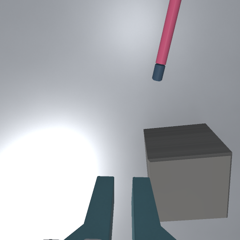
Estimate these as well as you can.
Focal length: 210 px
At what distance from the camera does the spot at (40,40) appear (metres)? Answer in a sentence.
Relative to the camera, the spot at (40,40) sits at a depth of 0.144 m.
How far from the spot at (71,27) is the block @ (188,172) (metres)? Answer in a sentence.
A string stretched from the block @ (188,172) to the spot at (71,27) would measure 0.119 m.
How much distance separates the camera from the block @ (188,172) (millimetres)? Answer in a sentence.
The range from the camera to the block @ (188,172) is 119 mm.
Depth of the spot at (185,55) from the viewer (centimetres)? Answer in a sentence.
Measured from the camera, the spot at (185,55) is 14.2 cm away.
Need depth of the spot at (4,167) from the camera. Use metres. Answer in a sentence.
In camera coordinates, the spot at (4,167) has a depth of 0.182 m.
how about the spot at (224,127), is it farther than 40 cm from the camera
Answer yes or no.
No.
